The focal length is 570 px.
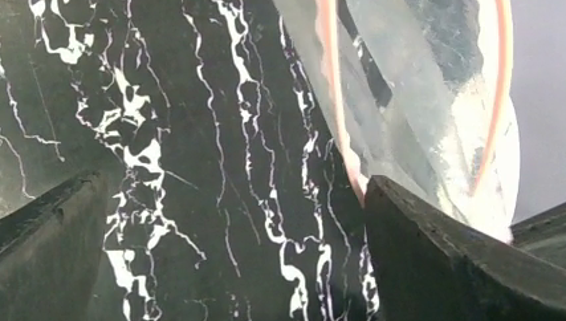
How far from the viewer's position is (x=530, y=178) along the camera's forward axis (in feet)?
2.59

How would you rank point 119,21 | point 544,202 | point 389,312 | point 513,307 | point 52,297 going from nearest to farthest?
point 513,307
point 52,297
point 389,312
point 119,21
point 544,202

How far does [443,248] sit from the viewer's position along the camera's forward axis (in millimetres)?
95

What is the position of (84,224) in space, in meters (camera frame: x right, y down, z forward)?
(-0.044, 0.014, 0.124)

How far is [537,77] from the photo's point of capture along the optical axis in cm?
73.7

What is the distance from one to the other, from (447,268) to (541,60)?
0.71 m

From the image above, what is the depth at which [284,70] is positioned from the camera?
450mm

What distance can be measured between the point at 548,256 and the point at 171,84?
241 mm

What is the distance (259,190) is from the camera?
0.44 metres

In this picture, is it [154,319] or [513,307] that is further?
[154,319]

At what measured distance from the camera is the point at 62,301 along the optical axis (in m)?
0.11

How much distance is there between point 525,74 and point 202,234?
1.728 ft

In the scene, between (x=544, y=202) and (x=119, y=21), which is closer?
(x=119, y=21)

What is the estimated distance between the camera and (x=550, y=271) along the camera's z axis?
0.09m

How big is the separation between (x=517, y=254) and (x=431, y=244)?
0.01 metres

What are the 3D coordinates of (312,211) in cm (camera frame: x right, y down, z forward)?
(2.4, 4.2, 49.3)

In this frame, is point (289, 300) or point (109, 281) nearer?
point (109, 281)

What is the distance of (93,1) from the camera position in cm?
31.8

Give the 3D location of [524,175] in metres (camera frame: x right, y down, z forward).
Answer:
(0.321, 0.019, 0.794)

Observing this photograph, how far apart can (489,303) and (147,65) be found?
0.31 m

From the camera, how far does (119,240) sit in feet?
1.14

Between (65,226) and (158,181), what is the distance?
0.26 metres

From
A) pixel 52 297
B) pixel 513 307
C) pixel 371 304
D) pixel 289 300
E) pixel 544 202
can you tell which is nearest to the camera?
pixel 513 307
